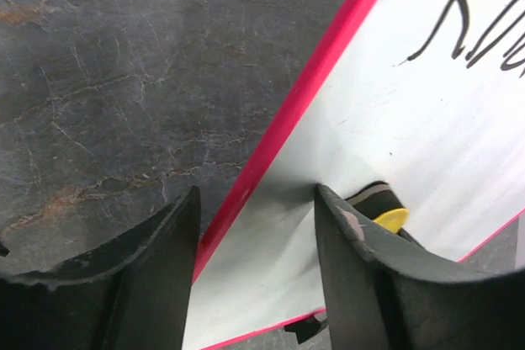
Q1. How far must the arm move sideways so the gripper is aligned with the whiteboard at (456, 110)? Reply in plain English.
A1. Roughly 0.084 meters to the right.

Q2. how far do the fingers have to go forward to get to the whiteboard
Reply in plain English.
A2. 0.028 meters.

